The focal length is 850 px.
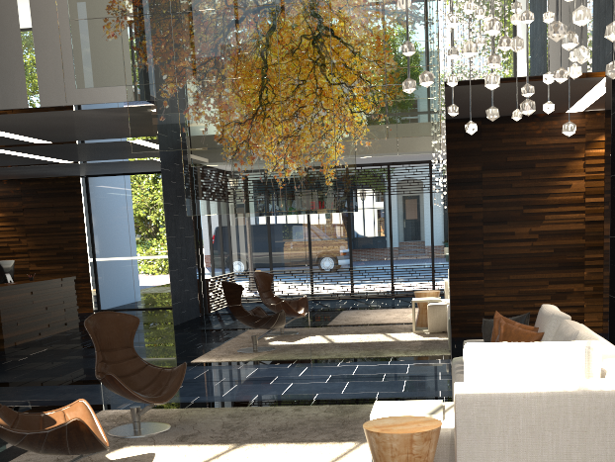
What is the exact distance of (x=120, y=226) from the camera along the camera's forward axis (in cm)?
1839

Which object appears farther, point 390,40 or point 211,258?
point 211,258

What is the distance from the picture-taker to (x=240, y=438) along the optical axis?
610cm

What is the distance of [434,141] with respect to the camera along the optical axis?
8364 millimetres

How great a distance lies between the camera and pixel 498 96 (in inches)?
371

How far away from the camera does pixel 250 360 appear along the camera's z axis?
28.4ft

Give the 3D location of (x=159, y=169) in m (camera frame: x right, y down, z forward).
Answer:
(-2.91, -1.15, 17.50)

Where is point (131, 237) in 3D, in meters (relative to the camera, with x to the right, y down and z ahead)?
(-3.69, 0.19, 18.35)

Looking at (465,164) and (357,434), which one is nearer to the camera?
(357,434)

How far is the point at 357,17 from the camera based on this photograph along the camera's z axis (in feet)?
24.8

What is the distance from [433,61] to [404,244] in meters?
1.80

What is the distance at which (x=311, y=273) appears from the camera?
8551 mm

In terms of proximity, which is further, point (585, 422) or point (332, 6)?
point (332, 6)

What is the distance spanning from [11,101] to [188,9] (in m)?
2.36

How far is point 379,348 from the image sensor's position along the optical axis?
845 centimetres

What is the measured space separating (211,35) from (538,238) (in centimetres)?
534

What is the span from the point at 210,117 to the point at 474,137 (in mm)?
4530

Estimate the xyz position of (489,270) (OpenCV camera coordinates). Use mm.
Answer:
(2384, 515, 11142)

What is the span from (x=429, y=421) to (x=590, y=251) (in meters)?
7.51

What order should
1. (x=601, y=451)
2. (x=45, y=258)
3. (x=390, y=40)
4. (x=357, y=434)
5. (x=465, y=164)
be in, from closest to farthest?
(x=601, y=451) < (x=357, y=434) < (x=390, y=40) < (x=465, y=164) < (x=45, y=258)

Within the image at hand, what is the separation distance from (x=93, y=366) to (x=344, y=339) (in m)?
3.45

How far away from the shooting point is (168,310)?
17.8m

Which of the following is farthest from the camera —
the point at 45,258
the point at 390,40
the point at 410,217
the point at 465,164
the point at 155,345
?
the point at 45,258
